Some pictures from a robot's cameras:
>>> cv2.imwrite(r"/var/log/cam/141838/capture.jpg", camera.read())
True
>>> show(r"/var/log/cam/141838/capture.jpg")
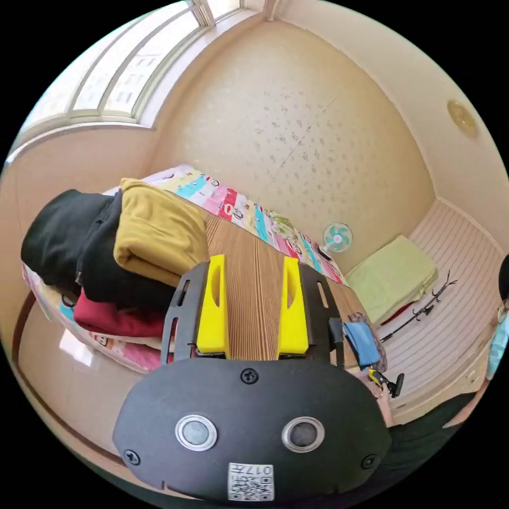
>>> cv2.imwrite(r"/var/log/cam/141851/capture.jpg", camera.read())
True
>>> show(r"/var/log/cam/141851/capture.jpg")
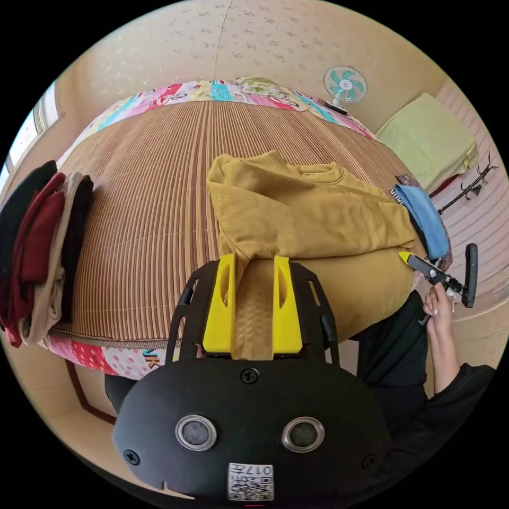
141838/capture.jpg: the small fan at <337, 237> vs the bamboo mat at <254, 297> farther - The small fan
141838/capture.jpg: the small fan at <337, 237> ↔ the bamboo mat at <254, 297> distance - 1.4 meters
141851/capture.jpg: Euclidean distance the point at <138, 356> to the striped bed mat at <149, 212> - 0.2 meters
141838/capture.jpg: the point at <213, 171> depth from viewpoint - 1.4 meters
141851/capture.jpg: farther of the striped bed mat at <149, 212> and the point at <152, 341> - The striped bed mat at <149, 212>
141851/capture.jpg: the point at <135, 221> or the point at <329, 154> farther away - The point at <329, 154>
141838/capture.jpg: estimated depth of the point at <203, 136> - 1.1 meters
